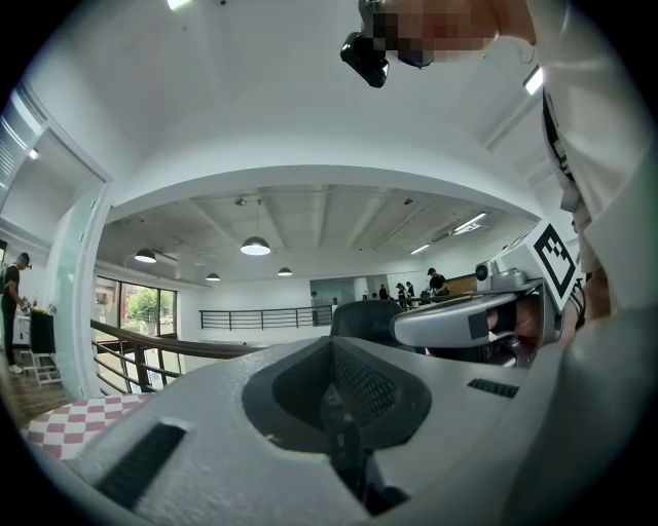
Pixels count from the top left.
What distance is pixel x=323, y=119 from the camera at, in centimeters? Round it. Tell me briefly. Pixel x=323, y=119 is at a depth of 115 centimeters.
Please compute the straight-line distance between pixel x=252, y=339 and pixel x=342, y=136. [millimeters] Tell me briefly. Taking depth into account, pixel x=252, y=339 and pixel x=342, y=136 are 6306 millimeters apart.
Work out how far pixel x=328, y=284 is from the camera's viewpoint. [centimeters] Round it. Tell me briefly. Seen from the camera, pixel x=328, y=284 lies at a depth of 566 centimeters.
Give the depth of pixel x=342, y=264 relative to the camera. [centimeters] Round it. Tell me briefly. In this image, the depth of pixel x=342, y=264 is roughly 592 centimeters.
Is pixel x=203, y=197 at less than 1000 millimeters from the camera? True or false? False.
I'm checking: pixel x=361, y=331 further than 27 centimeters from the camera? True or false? True.
